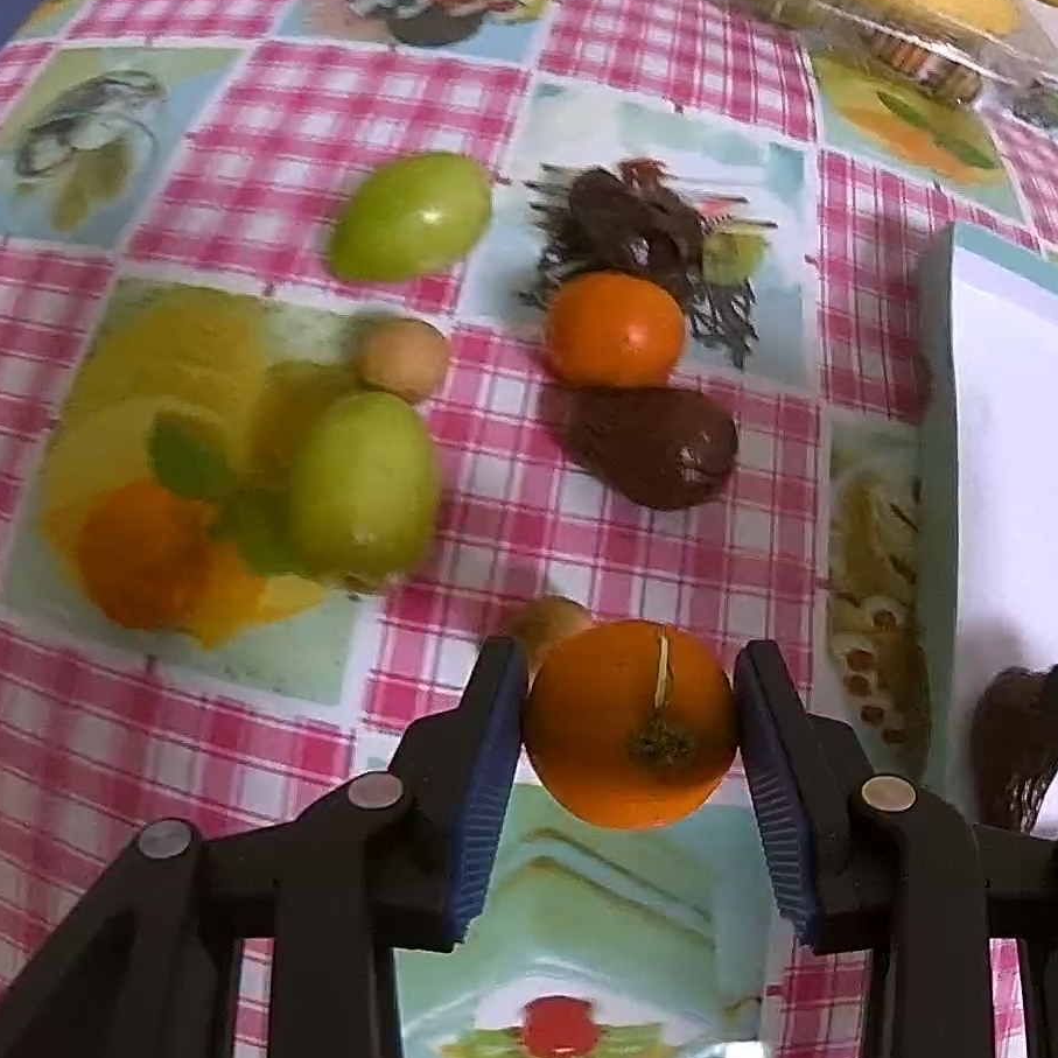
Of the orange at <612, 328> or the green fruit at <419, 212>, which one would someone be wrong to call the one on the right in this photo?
The green fruit.
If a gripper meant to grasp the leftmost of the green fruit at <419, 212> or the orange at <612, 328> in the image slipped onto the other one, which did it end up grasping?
The orange.
